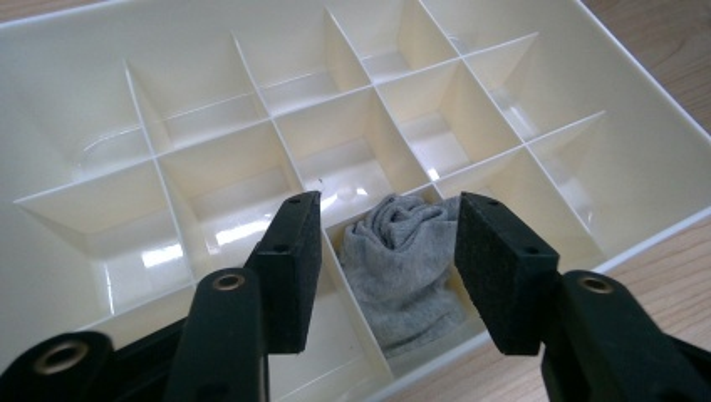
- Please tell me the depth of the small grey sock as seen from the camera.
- That's 5.7 in.
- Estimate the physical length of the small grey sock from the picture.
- 2.9 in, roughly.
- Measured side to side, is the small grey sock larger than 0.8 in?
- yes
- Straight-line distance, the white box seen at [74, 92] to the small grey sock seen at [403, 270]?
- Somewhere around 7.6 in.
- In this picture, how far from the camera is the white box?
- Approximately 7.5 in.
